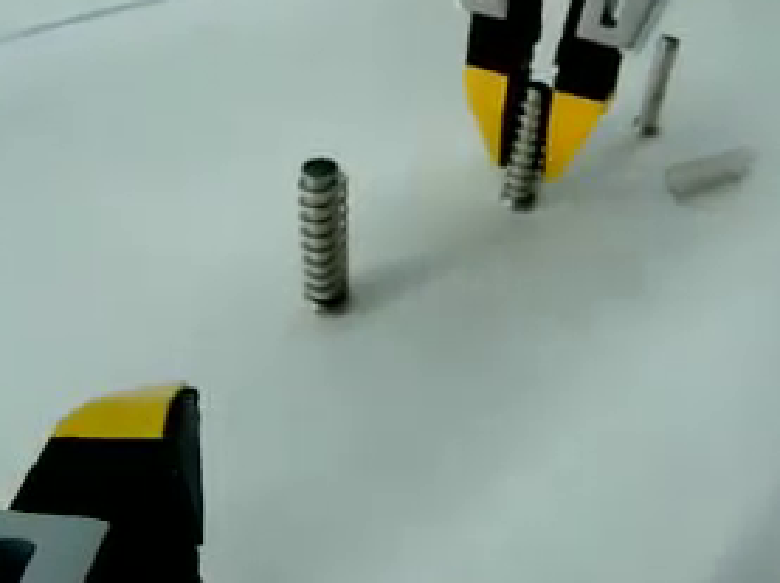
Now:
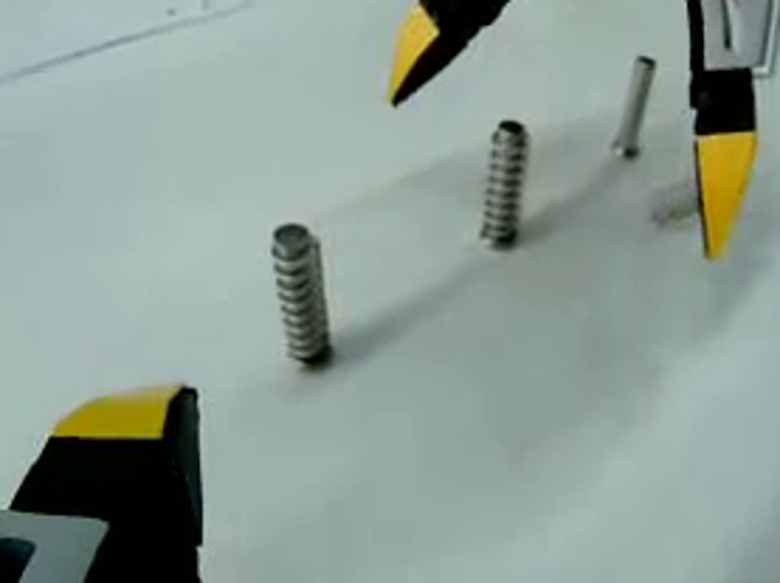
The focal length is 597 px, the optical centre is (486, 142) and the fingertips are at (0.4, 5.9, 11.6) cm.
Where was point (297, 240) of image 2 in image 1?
[324, 175]
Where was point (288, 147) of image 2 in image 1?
[310, 105]
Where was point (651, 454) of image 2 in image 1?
[661, 424]
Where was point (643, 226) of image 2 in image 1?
[660, 201]
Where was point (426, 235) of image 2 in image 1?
[445, 193]
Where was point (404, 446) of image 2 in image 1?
[417, 396]
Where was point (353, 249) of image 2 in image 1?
[373, 201]
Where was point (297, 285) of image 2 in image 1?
[321, 220]
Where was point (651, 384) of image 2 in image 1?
[662, 359]
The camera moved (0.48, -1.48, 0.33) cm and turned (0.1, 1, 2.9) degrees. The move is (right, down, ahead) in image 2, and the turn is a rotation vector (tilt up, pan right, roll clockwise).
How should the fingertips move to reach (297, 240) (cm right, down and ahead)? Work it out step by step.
Same point in image 1: (324, 175)
Lens distortion: small
Without the rotation = (324, 175) rotated by (-0.1, -1, -2.9) degrees = (315, 185)
Parallax in y = 185 - 240 = -55 px
Pixels from centre = 185 - 142 = 43 px
Depth = (focal length · move down - pixels from centre · move ahead) / parallax = (597 · (-1.48) - 43 · 0.33) / (-55) = (-883.56 - 14.19) / (-55) = -897.75 / (-55) = 16.3 cm
Right of the camera ≈ -5.4 cm
Down from the camera ≈ 2.8 cm
From the fingertips = (right, down, depth) - fingertips = (-5.4, 2.8, 16.3) - (0.4, 5.9, 11.6) = (-5.8, -3.1, 4.7) cm
Would closing now pinch that exact spot? no
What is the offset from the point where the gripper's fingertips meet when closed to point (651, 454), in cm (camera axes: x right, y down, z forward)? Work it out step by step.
Same point in image 1: (661, 424)
Lens distortion: too large to triangulate
Estimated depth ≈ 17.5 cm
Right of the camera ≈ 5.5 cm
Down from the camera ≈ 10.5 cm
From the fingertips = (right, down, depth) - fingertips = (5.5, 10.5, 17.5) - (0.4, 5.9, 11.6) = (5.1, 4.6, 5.9) cm
Would closing now pinch that exact spot? no
